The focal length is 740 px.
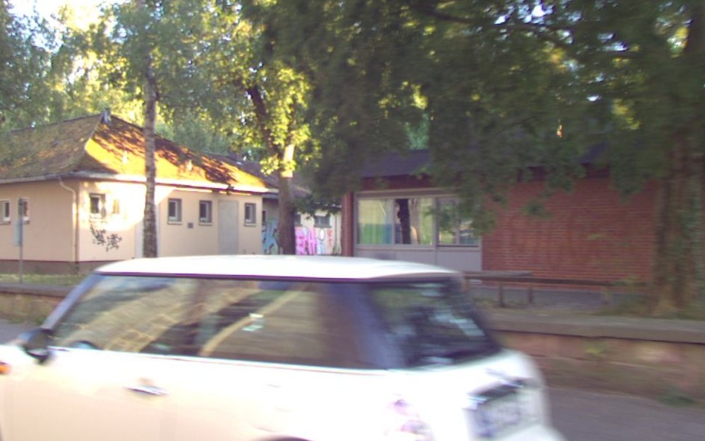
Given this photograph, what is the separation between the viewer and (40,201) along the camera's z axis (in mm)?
23745

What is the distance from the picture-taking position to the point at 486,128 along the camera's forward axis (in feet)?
45.2

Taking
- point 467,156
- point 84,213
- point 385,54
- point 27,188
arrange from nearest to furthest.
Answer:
point 385,54 < point 467,156 < point 84,213 < point 27,188

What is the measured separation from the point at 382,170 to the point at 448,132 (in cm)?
382

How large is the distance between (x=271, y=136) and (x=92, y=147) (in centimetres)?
653

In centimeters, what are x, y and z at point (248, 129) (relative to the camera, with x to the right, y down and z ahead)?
(-376, -318, 2643)

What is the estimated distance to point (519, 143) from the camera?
16215 mm

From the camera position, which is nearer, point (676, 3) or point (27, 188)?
point (676, 3)

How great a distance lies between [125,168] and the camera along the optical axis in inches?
965

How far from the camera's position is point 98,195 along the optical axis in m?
23.3

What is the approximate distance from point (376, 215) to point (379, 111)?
14419 mm

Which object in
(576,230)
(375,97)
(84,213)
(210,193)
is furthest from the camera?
(210,193)

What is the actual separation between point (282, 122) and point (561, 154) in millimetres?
12123

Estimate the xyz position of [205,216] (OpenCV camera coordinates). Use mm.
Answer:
(-5592, -151, 27660)

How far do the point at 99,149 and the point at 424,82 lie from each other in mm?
16064

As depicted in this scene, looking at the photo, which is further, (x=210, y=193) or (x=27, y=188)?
(x=210, y=193)

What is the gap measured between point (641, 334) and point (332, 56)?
553 cm

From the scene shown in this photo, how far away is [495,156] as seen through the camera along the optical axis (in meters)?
13.6

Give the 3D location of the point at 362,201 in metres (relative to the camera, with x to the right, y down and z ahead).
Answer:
(0.27, -0.61, 24.17)

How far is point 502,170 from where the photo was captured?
1588cm

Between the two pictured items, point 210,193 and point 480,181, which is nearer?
point 480,181

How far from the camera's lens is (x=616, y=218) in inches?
786

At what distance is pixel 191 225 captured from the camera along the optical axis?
2682 cm
